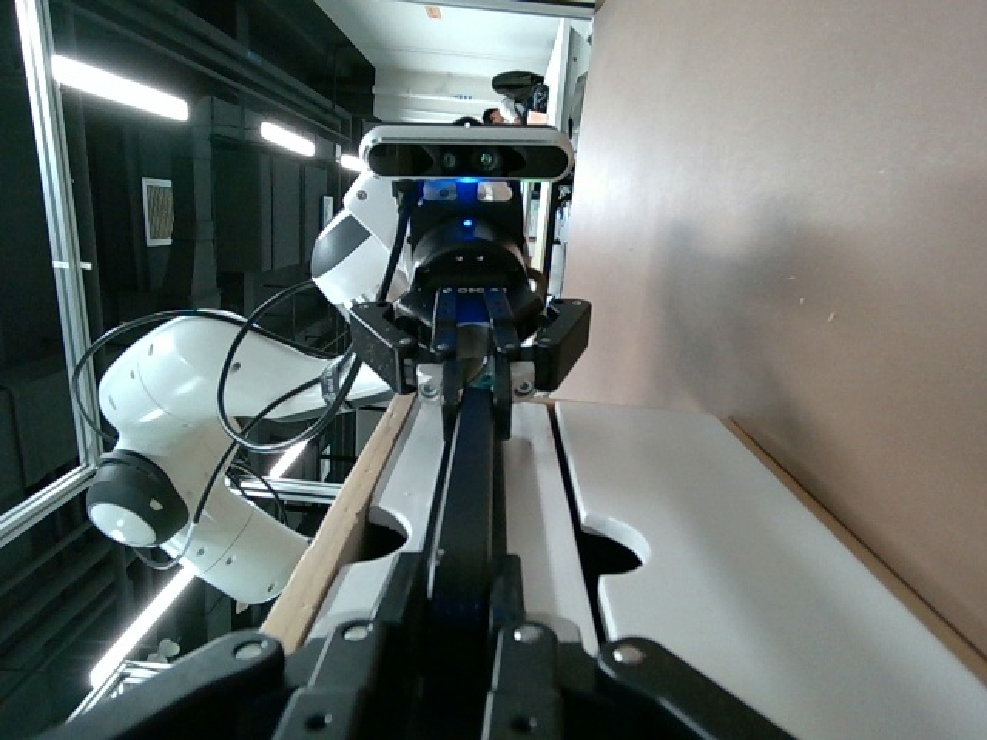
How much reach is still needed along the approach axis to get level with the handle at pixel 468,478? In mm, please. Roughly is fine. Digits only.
21

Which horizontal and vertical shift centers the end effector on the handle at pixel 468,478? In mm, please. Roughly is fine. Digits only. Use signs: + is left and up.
(-2, +25)

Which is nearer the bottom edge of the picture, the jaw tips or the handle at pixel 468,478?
the jaw tips

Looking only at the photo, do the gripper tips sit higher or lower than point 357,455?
lower

